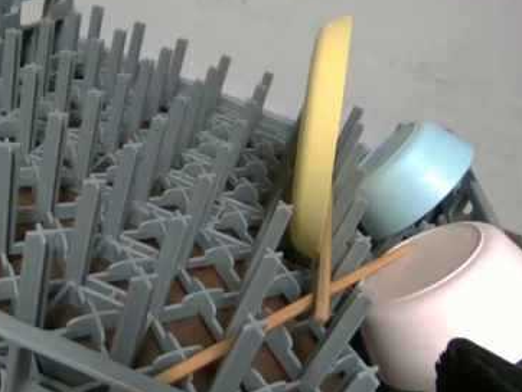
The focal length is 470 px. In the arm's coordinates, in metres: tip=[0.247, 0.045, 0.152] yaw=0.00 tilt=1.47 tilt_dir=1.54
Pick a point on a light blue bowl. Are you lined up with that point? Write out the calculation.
Light blue bowl: at (420, 163)
Spot straight below the gripper: below the picture
Gap right in the picture ~ 0.184 m
Gap up in the picture ~ 0.271 m
Picture right, in the arm's axes = (cos(yaw), sin(yaw)) = (cos(0.00), sin(0.00)) = (1.000, 0.000)
Picture up, in the arm's axes = (-sin(yaw), cos(yaw)) = (0.000, 1.000)
Move = gap right * picture right + gap up * picture up = 0.184 * (1.000, 0.000) + 0.271 * (0.000, 1.000) = (0.184, 0.271) m
New position = tip + move = (0.247, 0.045) + (0.184, 0.271) = (0.431, 0.316) m
Length of the move = sqrt(0.184**2 + 0.271**2) = 0.328 m
Lined up (within 0.02 m)? 0.328 >= 0.02, so no
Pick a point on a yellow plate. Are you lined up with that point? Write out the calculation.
Yellow plate: at (320, 120)
Spot straight below the gripper: below the picture
Gap right in the picture ~ 0.065 m
Gap up in the picture ~ 0.193 m
Picture right, in the arm's axes = (cos(yaw), sin(yaw)) = (cos(0.00), sin(0.00)) = (1.000, 0.000)
Picture up, in the arm's axes = (-sin(yaw), cos(yaw)) = (0.000, 1.000)
Move = gap right * picture right + gap up * picture up = 0.065 * (1.000, 0.000) + 0.193 * (0.000, 1.000) = (0.065, 0.193) m
New position = tip + move = (0.247, 0.045) + (0.065, 0.193) = (0.312, 0.238) m
Length of the move = sqrt(0.065**2 + 0.193**2) = 0.204 m
Lined up (within 0.02 m)? 0.204 >= 0.02, so no
